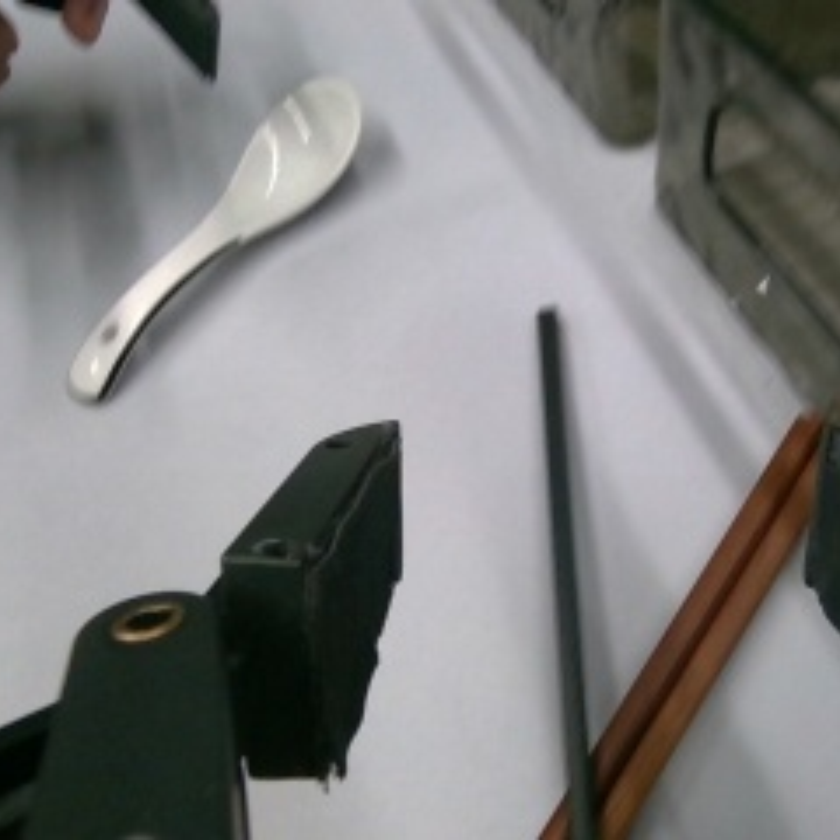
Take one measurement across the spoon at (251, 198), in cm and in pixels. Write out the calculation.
Physical size ~ 13.2 cm
Opposite edges: (72, 379), (356, 94)
Size in pixels = sqrt((356 - 72)**2 + (379 - 94)**2) = 402 px
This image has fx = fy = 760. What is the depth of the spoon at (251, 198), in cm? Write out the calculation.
Depth = focal length * physical size / size in pixels = 760 * 13.2 / 402 = 25.0 cm
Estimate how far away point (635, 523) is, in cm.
18.8
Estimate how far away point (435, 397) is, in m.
0.22
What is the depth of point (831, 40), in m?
0.23
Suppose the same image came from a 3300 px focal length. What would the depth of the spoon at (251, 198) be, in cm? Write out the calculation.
Depth = focal length * physical size / size in pixels = 3300 * 13.2 / 402 = 108.4 cm
